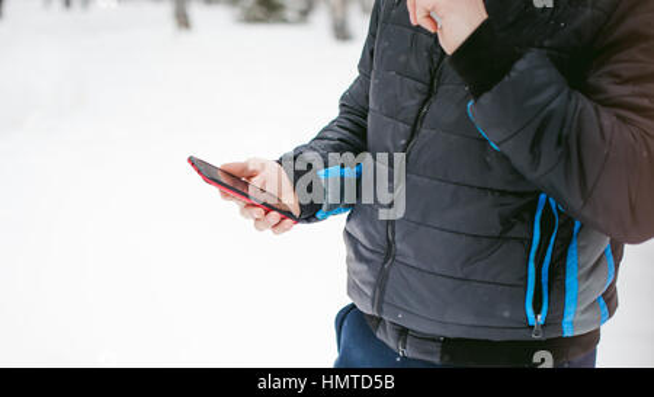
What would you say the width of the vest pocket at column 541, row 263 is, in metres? roughly 0.029 m
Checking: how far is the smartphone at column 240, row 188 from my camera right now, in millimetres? Close to 871 mm.
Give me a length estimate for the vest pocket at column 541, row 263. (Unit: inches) close to 7.3 in
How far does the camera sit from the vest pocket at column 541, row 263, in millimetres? 818 mm, roughly.
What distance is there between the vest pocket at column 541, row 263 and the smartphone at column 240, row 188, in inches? It comes to 16.5 in.
